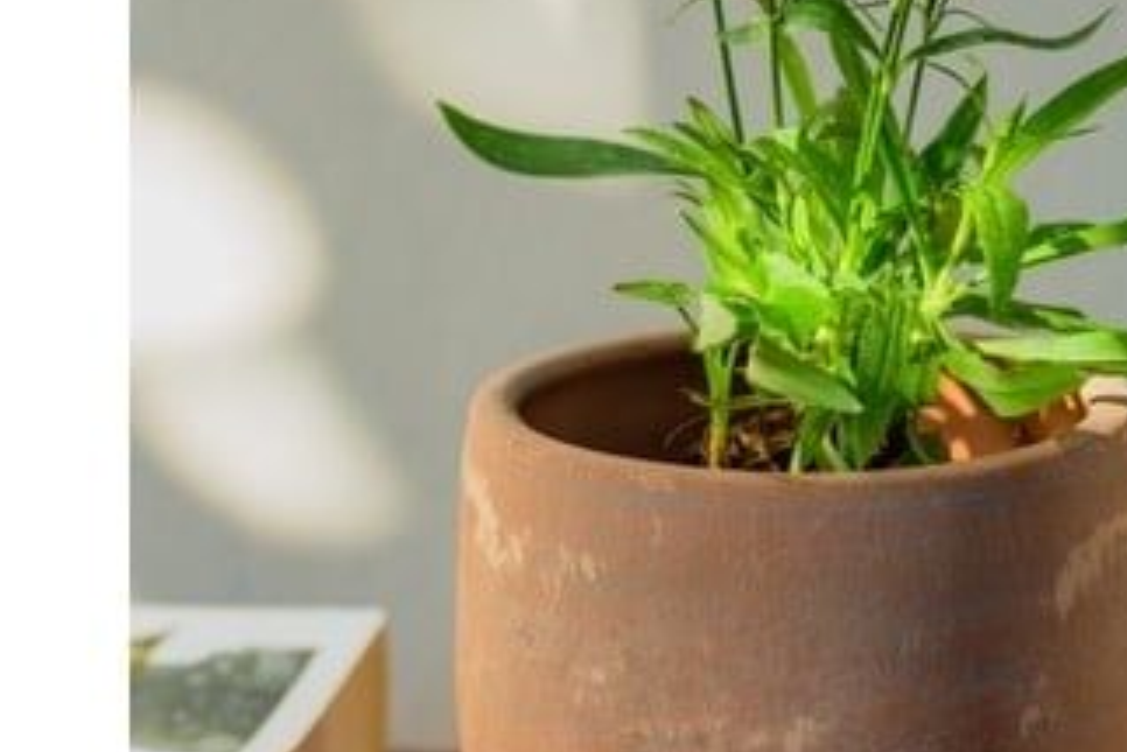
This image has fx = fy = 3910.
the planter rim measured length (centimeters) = 15.5
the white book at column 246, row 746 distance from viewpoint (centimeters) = 104.1
